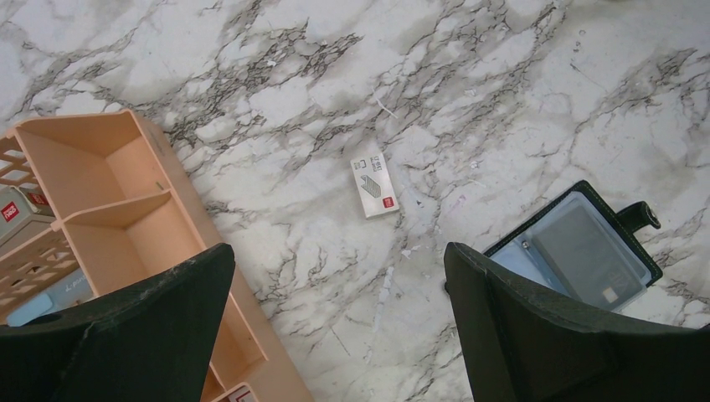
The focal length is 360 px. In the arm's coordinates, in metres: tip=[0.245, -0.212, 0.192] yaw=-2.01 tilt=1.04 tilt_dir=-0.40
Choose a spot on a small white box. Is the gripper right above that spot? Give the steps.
Small white box: pixel (371, 173)
Spot straight below the gripper: (359, 259)
Error right in the picture ≈ 0.011 m
Error up in the picture ≈ 0.073 m
Picture right, in the arm's axes = (cos(yaw), sin(yaw)) = (cos(-2.01), sin(-2.01)) = (-0.425, -0.905)
Picture up, in the arm's axes = (-sin(yaw), cos(yaw)) = (0.905, -0.425)
Move = error right × picture right + error up × picture up = 0.011 × (-0.425, -0.905) + 0.073 × (0.905, -0.425) = (0.061, -0.041) m
New position = tip + move = (0.245, -0.212) + (0.061, -0.041) = (0.306, -0.253) m
Length of the move = √(0.061² + (-0.041)²) = 0.073 m
Lined up (within 0.02 m)? 0.073 ≥ 0.02, so no
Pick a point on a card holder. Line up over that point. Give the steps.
Card holder: pixel (575, 250)
Spot straight below the gripper: (359, 259)
Error right in the picture ≈ 0.183 m
Error up in the picture ≈ 0.006 m
Picture right, in the arm's axes = (cos(yaw), sin(yaw)) = (cos(-2.01), sin(-2.01)) = (-0.425, -0.905)
Picture up, in the arm's axes = (-sin(yaw), cos(yaw)) = (0.905, -0.425)
Move = error right × picture right + error up × picture up = 0.183 × (-0.425, -0.905) + 0.006 × (0.905, -0.425) = (-0.072, -0.168) m
New position = tip + move = (0.245, -0.212) + (-0.072, -0.168) = (0.173, -0.380) m
Length of the move = √((-0.072)² + (-0.168)²) = 0.183 m
Already lined up (within 0.02 m)? 0.183 ≥ 0.02, so no
